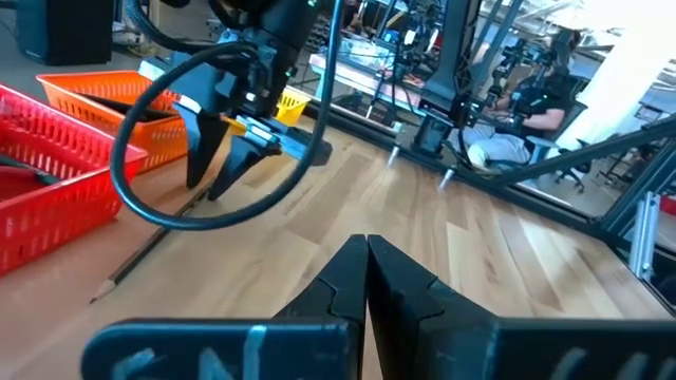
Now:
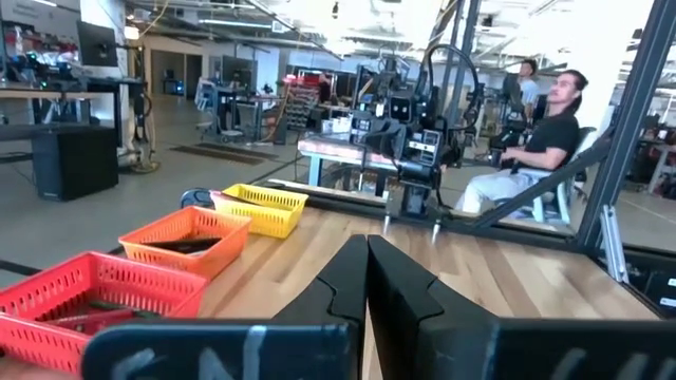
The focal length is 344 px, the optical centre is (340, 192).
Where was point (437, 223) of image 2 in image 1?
[452, 168]
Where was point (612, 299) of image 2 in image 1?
[629, 293]
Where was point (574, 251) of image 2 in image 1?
[592, 235]
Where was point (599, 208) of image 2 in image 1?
[641, 194]
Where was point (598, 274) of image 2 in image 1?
[617, 265]
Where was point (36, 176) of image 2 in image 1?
[19, 30]
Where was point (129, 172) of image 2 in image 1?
[124, 52]
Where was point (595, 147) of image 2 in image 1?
[668, 120]
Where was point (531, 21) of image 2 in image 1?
out of view
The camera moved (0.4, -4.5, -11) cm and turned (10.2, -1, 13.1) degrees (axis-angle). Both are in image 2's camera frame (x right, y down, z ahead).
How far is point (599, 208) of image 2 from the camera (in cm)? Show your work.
Same point in image 1: (641, 194)
Lens distortion: small
Corrected for the turn = (641, 194) rotated by (-10.2, 1, -13.1) degrees = (651, 185)
Shift in x = 651 - 599 = 52 px
Pixels from centre = 651 - 340 = 311 px
Depth = (focal length * move right - pixels from centre * move ahead) / shift = (344 * 0.4 - 311 * (-11)) / 52 = (137.6 - (-3421)) / 52 = 3558.6 / 52 = 68.4 cm
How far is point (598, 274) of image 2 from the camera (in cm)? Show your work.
Same point in image 1: (617, 265)
Lens distortion: small
Corrected for the turn = (617, 265) rotated by (-10.2, 1, -13.1) degrees = (655, 262)
Shift in x = 655 - 598 = 57 px
Pixels from centre = 655 - 340 = 315 px
Depth = (focal length * move right - pixels from centre * move ahead) / shift = (344 * 0.4 - 315 * (-11)) / 57 = (137.6 - (-3465)) / 57 = 3602.6 / 57 = 63.2 cm
